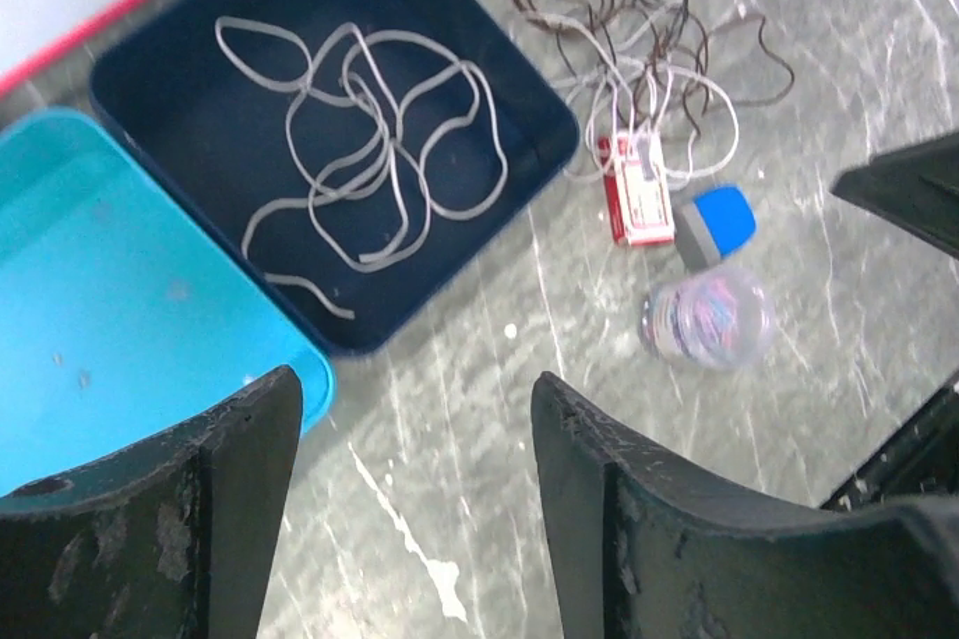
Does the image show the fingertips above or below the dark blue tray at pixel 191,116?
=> below
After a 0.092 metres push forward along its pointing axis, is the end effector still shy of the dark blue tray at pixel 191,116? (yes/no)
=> yes
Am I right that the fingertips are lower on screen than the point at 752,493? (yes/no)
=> no
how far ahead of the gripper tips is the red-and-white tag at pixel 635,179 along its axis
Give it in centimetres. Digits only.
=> 22.3
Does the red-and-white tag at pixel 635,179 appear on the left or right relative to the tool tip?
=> right
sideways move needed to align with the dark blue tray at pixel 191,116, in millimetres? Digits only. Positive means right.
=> -131
